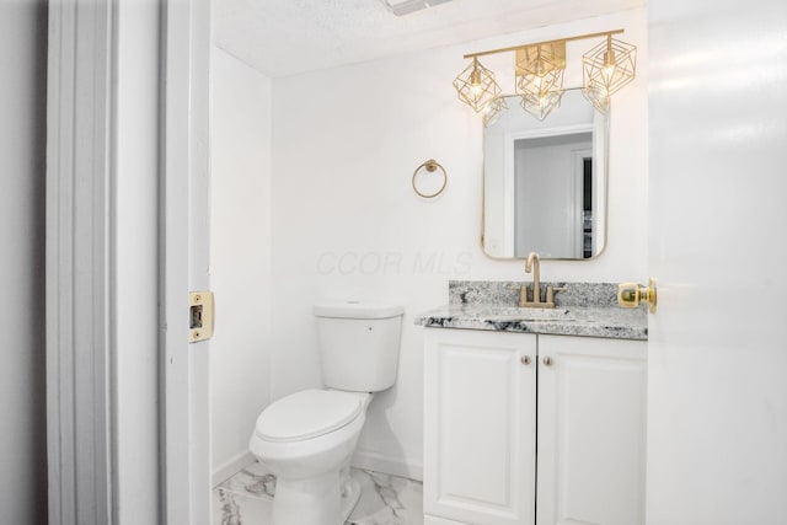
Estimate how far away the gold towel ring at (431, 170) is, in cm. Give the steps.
Edges: (430, 159), (430, 199)
Real size ≈ 20.0 cm
Size in the image = 199 - 159 = 40 px
Focal length ≈ 420 px
Distance from the camera = focal length · real size / size in the image = 420 · 20.0 / 40 = 210.0 cm
